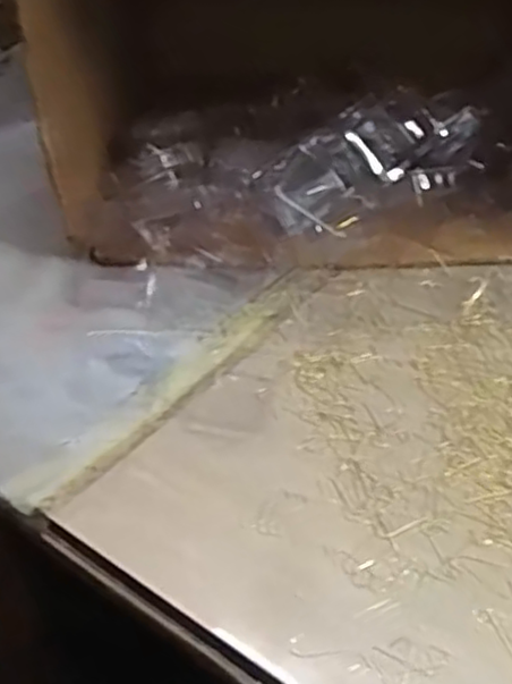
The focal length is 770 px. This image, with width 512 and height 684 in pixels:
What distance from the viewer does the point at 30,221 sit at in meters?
0.81

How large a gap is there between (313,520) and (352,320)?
0.22 m

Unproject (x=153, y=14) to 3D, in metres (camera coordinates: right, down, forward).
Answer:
(-0.096, -0.313, 0.741)

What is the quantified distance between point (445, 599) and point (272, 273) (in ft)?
1.18

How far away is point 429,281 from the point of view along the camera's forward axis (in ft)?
2.43

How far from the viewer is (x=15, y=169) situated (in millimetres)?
906

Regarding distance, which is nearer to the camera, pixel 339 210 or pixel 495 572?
pixel 495 572

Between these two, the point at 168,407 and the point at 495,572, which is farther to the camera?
the point at 168,407

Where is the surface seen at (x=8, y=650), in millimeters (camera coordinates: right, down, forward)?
(-252, 318, 827)

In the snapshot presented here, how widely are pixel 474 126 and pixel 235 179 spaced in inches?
10.15

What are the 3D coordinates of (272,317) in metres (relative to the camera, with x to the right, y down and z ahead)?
(0.017, -0.023, 0.708)

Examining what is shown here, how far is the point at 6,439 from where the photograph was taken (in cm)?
59.4

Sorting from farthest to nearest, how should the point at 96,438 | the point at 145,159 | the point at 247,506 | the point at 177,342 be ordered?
1. the point at 145,159
2. the point at 177,342
3. the point at 96,438
4. the point at 247,506

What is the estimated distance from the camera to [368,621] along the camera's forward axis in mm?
469

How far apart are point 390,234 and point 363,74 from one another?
0.715ft

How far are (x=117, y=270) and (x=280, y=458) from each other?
0.28 meters

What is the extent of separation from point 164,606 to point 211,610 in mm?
31

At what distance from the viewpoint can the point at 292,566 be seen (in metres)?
0.50

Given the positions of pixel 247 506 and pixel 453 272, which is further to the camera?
pixel 453 272

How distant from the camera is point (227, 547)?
1.689 feet

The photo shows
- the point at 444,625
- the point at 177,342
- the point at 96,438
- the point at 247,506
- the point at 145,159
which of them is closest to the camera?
the point at 444,625

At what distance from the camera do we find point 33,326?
70.1cm

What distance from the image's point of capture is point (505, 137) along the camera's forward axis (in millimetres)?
819
